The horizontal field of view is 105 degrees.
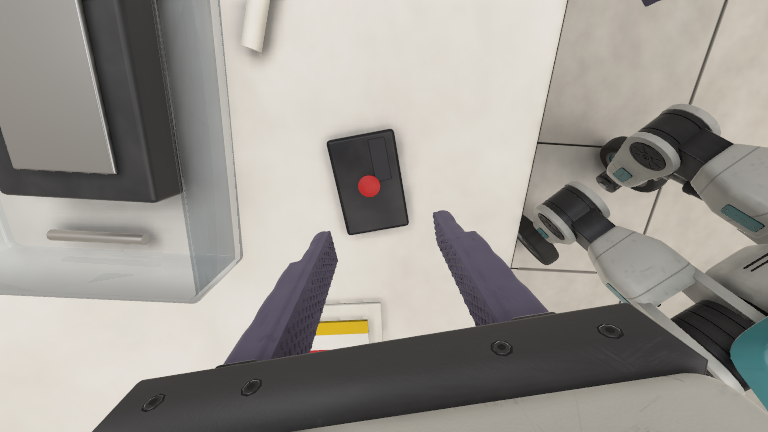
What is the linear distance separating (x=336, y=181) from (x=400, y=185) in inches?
3.02

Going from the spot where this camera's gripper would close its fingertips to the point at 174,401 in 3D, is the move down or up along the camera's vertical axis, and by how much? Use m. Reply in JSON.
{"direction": "down", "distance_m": 0.029}

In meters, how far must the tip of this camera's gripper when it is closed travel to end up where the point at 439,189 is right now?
0.179

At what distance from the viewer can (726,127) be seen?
1.044 m

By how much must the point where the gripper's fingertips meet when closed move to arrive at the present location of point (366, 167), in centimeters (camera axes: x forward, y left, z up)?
(13.9, 2.1, 7.2)

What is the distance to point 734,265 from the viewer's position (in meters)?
0.530

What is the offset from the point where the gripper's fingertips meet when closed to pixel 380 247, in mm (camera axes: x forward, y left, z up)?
(181, 5, -27)

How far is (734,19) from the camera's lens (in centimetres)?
94.2

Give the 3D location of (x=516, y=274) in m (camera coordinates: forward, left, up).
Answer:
(1.214, -0.545, -0.241)

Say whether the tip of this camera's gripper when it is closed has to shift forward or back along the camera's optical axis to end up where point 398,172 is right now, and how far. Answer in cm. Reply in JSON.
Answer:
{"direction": "forward", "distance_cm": 14.1}

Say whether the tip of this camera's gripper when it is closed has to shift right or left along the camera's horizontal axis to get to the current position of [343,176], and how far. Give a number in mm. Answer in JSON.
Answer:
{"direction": "left", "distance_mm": 48}

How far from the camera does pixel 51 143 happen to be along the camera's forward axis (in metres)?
0.283

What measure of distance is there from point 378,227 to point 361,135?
11.3 cm

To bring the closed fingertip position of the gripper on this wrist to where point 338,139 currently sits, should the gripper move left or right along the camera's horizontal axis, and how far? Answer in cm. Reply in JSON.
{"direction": "left", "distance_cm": 5.2}

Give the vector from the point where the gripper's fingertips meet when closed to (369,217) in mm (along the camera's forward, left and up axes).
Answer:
(158, 18, 13)

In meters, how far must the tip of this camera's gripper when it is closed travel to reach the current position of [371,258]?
0.191

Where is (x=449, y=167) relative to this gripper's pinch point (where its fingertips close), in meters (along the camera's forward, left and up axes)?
(0.150, -0.079, 0.074)

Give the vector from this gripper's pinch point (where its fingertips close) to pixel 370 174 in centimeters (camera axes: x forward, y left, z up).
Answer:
(14.1, 1.6, 6.4)

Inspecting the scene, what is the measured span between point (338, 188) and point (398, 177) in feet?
0.240

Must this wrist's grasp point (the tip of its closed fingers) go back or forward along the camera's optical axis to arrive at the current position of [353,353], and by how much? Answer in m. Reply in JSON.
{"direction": "back", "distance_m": 0.134}
